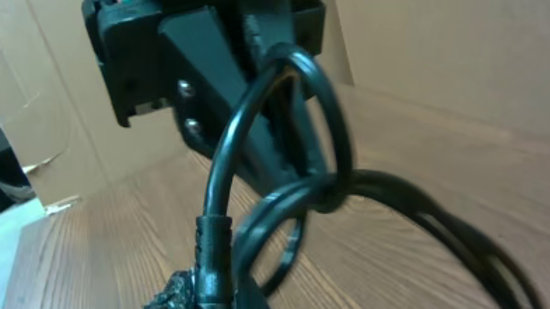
Camera distance of the point at (395, 134) in m? A rough figure will do.
0.81 meters

Find the distance between the point at (454, 42) and the camera. I need it in m. A rough figure will do.
0.75 meters

What's the 3D distance the point at (452, 306) to the point at (214, 122) in m? A rough figure will do.
0.38 meters

Is the point at (153, 160) less than 0.7 meters away from where the picture was taken?
no

what is distance of the point at (139, 278) to the camera
I need it in m. A rough figure will do.
0.64 meters

